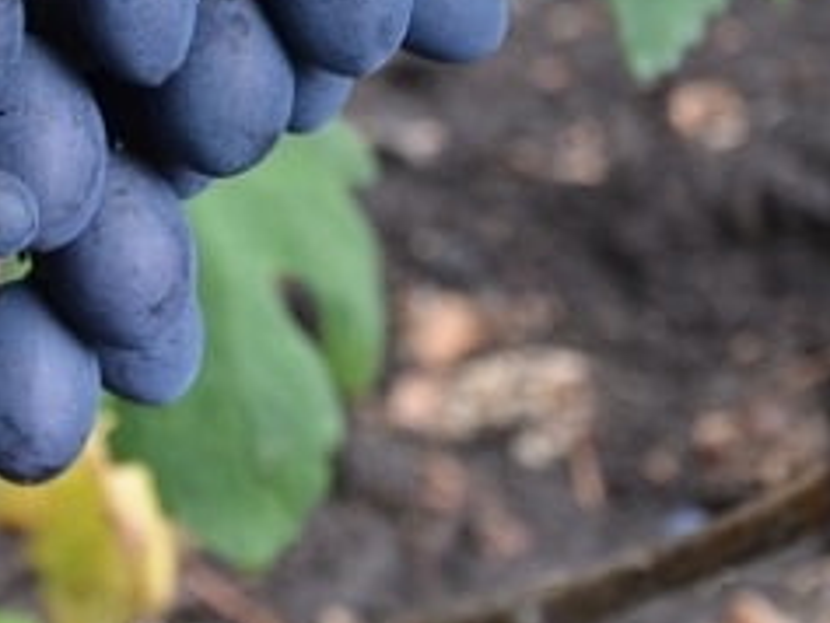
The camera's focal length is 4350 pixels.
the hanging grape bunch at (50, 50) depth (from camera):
60.7 centimetres
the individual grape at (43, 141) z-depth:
59.2 centimetres
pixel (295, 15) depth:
61.4 centimetres
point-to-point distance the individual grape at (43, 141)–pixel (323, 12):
4.7 centimetres
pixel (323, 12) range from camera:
61.1 centimetres
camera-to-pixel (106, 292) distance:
61.1 centimetres
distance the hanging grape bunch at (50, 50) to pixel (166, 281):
3.8 centimetres
